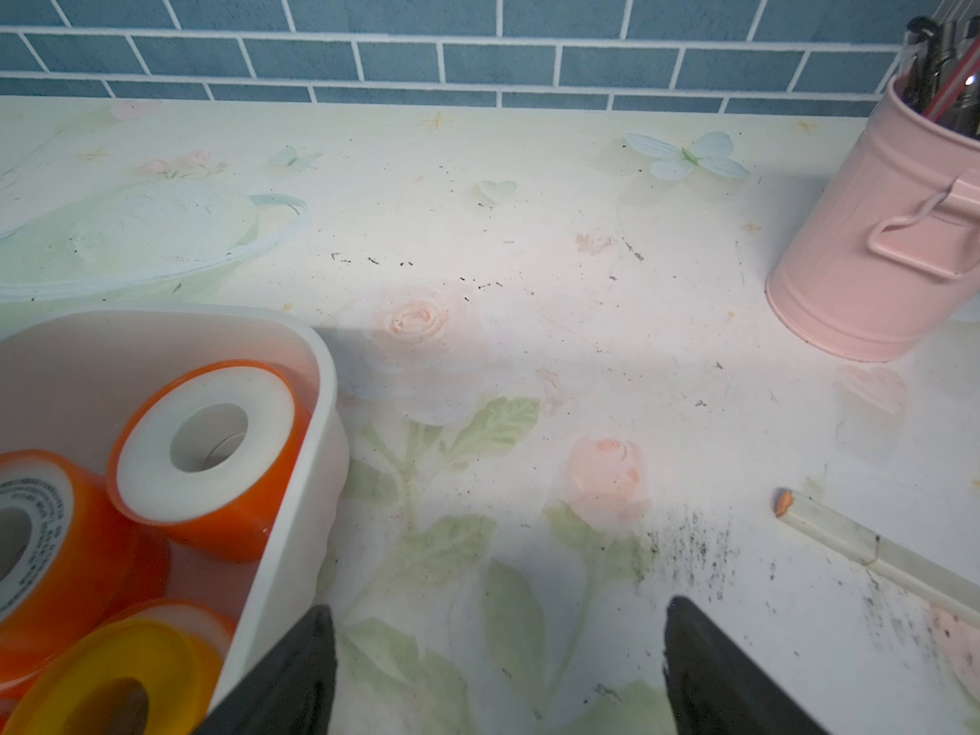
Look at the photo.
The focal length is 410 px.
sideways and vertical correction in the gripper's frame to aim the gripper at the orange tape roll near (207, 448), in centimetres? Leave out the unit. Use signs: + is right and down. [-12.8, 2.0]
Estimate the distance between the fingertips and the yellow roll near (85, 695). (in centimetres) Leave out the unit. 13.6
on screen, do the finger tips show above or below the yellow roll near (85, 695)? above
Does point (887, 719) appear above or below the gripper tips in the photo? below
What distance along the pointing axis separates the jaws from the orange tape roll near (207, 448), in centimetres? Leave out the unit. 9.0
